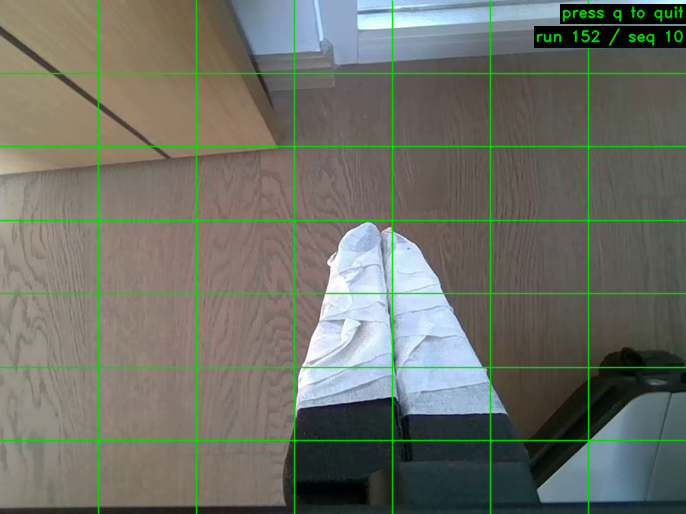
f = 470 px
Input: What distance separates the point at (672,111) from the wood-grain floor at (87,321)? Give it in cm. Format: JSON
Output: {"answer_cm": 90.6}
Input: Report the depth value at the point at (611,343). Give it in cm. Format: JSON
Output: {"answer_cm": 65.7}
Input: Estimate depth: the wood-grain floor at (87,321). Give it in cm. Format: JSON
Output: {"answer_cm": 67.2}
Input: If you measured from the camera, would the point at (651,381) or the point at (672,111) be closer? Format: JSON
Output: {"answer": "point at (651,381)"}
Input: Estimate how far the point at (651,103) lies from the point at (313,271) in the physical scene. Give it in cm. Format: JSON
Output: {"answer_cm": 55.0}
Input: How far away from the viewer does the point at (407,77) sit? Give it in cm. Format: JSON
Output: {"answer_cm": 69.4}
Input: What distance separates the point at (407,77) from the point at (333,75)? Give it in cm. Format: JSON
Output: {"answer_cm": 11.2}
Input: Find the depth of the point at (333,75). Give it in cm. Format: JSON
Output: {"answer_cm": 67.1}
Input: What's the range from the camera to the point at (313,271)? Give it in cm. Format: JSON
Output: {"answer_cm": 67.3}
